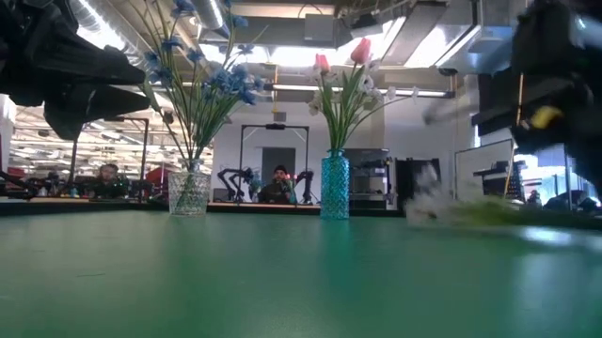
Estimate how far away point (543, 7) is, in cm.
30.2
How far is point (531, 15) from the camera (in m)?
0.313
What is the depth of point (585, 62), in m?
0.300
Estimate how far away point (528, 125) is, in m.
0.347
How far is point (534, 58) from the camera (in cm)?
30.1
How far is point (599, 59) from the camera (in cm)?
31.3
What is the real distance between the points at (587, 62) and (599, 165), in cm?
10.2
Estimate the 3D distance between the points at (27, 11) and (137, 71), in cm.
8.1
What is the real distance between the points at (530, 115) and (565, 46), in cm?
7.2
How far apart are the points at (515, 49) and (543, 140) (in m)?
0.103
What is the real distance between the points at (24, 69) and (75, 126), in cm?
7.1
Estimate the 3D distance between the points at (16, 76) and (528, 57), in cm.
47.4
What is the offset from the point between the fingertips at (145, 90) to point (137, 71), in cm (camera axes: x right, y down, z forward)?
0.4, -1.1, -2.2
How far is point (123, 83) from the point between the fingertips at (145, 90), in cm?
2.6
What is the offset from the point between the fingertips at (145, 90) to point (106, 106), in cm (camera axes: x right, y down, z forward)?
-4.1, 1.4, 0.5
